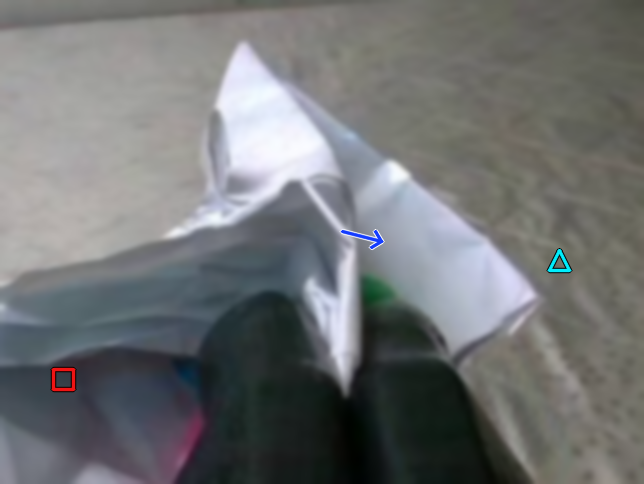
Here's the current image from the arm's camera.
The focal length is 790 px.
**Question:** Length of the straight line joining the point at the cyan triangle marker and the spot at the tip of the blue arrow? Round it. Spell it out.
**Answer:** Twenty-three inches.

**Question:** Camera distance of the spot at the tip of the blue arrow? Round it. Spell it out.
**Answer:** Five inches.

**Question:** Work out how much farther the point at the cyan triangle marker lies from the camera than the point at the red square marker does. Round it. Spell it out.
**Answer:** Twenty-three inches.

